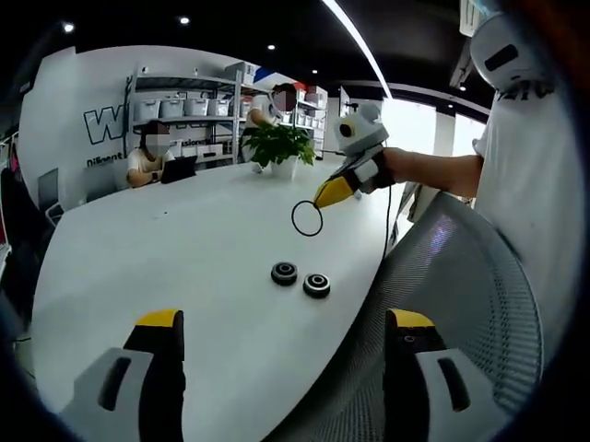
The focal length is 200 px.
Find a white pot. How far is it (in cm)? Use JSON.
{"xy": [283, 170], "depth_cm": 98.5}
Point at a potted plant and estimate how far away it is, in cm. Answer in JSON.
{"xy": [277, 145], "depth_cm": 90.3}
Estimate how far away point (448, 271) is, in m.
0.177
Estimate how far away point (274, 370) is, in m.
0.172
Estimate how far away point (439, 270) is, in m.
0.196
